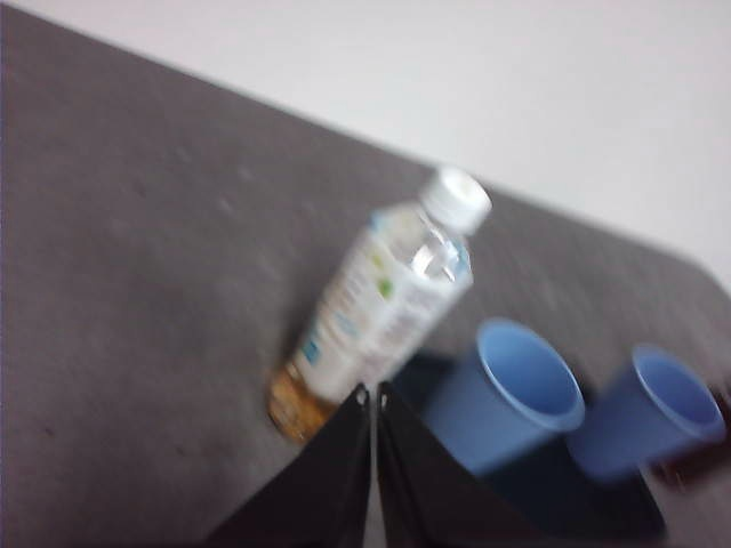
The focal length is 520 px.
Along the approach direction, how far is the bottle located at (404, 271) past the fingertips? 14.8 cm
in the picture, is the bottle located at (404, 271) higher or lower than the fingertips higher
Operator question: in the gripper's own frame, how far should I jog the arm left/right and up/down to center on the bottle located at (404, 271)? 1.5 cm right, 2.2 cm down
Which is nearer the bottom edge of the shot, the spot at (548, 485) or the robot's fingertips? the spot at (548, 485)
